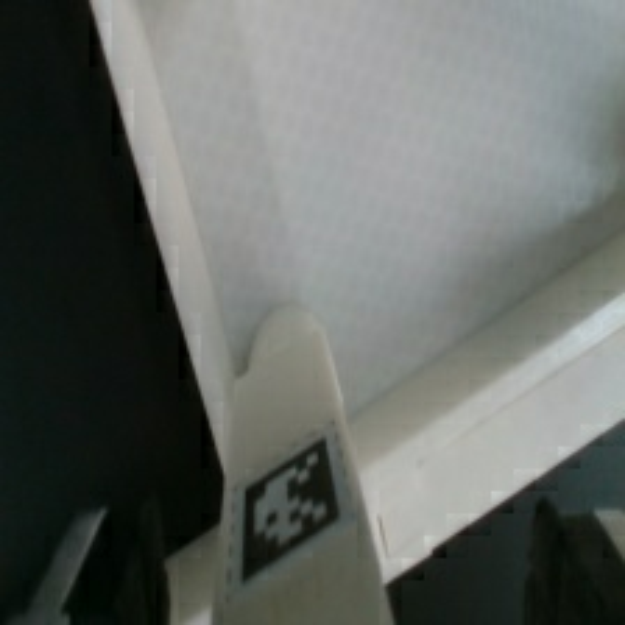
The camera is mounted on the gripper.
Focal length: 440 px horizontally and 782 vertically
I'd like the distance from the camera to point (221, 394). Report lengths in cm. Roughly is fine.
It's about 15 cm away.
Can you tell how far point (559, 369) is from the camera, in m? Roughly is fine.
I'd say 0.16 m.
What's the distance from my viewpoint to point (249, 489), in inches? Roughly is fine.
I'd say 4 in.
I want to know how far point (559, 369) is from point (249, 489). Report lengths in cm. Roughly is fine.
The distance is about 12 cm.
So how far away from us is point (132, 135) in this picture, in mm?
The depth is 131 mm.
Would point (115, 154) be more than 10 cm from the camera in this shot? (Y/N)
Y
